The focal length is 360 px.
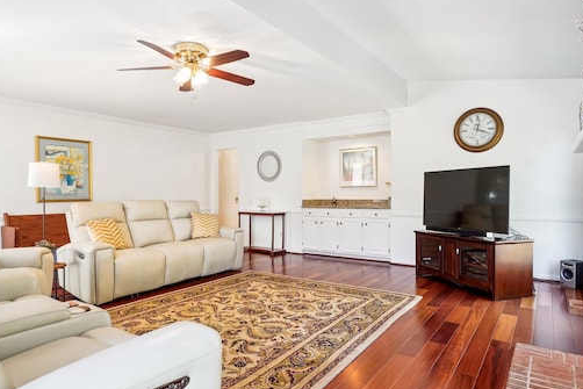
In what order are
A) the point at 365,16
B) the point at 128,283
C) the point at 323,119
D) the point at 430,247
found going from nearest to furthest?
the point at 365,16 < the point at 128,283 < the point at 430,247 < the point at 323,119

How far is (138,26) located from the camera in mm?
2512

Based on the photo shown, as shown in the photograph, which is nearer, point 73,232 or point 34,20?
point 34,20

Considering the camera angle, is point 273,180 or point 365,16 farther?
point 273,180

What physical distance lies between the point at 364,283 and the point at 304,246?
6.94ft

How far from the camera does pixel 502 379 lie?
80.5 inches

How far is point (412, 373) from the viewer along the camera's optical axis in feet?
6.95

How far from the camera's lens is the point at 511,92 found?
14.3 ft

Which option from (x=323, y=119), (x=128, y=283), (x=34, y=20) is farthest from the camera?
(x=323, y=119)

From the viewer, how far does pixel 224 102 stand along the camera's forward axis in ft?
15.7

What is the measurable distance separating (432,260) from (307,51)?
2915 millimetres

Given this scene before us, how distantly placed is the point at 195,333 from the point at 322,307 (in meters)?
2.32

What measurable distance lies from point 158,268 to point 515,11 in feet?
13.0

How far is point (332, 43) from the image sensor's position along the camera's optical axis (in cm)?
313

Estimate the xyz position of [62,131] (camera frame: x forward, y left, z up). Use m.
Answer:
(5.02, 3.21, 0.88)

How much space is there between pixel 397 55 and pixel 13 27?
11.1ft

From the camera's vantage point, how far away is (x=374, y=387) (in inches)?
77.7

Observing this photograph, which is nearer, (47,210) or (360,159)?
(47,210)

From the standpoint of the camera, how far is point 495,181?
3728mm

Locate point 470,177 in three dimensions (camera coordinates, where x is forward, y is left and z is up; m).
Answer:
(3.99, -2.01, 0.19)

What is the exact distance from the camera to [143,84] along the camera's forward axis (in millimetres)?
3898

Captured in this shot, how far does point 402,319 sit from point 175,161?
5.03m

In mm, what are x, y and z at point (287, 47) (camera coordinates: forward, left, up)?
(2858, 32, 1177)
